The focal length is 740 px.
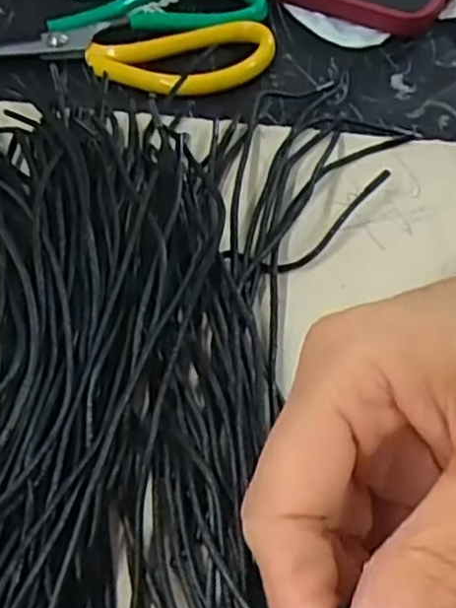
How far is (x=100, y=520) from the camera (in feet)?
0.755

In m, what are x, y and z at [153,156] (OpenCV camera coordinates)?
(-0.033, -0.066, 0.334)

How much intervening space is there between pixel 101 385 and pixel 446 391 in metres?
0.130

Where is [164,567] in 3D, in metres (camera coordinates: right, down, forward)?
(-0.019, 0.078, 0.222)

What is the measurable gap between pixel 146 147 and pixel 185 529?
0.597 feet

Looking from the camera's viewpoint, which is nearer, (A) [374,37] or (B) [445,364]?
(B) [445,364]

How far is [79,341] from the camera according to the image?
25.5 cm

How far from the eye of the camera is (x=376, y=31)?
1.411ft

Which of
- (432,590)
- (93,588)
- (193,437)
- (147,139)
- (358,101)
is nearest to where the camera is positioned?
(432,590)

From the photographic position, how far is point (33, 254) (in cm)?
27.3

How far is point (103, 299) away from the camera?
0.270 m

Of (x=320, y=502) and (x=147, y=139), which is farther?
(x=147, y=139)

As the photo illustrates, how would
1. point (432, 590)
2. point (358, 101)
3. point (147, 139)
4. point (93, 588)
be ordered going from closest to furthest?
1. point (432, 590)
2. point (93, 588)
3. point (147, 139)
4. point (358, 101)

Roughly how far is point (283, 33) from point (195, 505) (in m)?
0.305

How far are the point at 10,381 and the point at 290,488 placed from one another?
123mm

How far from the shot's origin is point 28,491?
224mm

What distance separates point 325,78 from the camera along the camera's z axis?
409mm

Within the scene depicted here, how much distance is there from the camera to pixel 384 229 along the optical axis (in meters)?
0.305

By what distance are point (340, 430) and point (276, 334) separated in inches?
4.58

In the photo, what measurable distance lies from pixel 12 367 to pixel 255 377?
0.267 ft

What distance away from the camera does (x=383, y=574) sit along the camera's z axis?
0.149m

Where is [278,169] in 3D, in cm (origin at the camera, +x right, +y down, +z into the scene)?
(2.2, -5.9, 32.6)

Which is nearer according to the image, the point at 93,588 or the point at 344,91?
the point at 93,588
